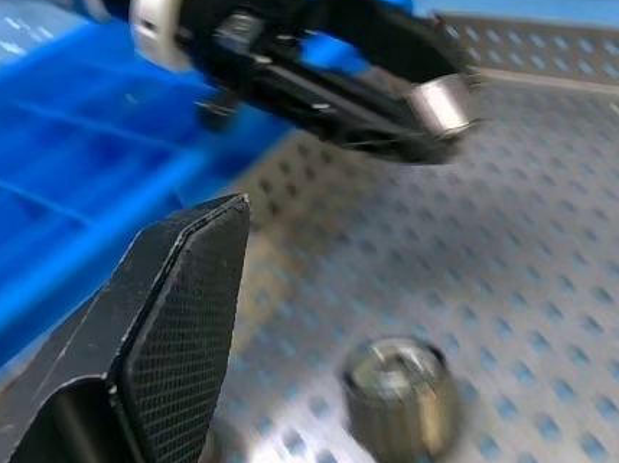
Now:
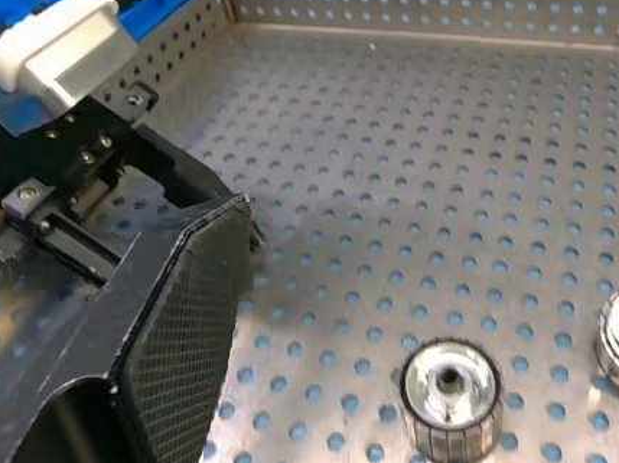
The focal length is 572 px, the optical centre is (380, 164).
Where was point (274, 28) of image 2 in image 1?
[489, 75]
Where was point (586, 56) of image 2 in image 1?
out of view
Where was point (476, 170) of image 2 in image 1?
out of view
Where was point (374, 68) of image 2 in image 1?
out of view
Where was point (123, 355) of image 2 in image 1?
on the gripper
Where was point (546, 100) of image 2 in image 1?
out of view
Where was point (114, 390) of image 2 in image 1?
on the gripper
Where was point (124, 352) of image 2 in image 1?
on the gripper
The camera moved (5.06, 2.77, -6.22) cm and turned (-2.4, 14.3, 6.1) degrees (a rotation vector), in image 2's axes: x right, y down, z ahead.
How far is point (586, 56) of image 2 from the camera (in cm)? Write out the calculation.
Same point in image 1: out of view, so can't triangulate
Estimated depth ~ 37.1 cm
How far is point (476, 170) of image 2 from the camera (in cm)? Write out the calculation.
Same point in image 1: out of view, so can't triangulate
Estimated depth ~ 30.3 cm
